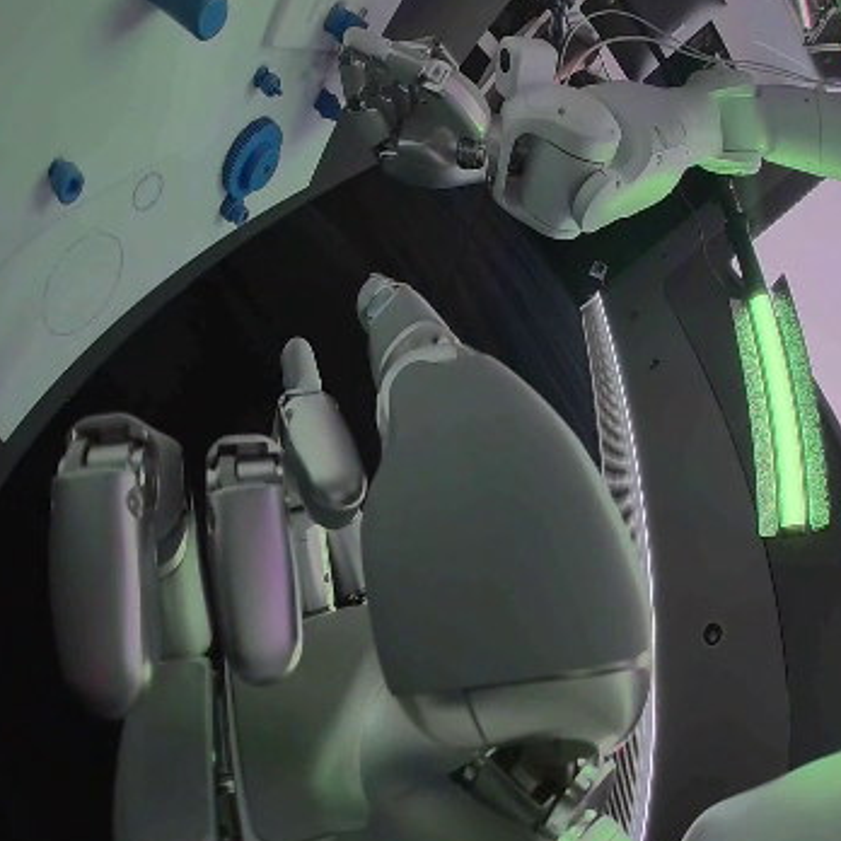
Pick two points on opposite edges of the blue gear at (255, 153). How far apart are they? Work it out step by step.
Real size ~ 7.7 cm
Edge pixels: (225, 215), (272, 120)
Apparent size = sqrt((272 - 225)**2 + (215 - 120)**2) = 106 px
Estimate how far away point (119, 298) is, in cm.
18.6
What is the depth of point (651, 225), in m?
1.96
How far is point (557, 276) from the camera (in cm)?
224.2
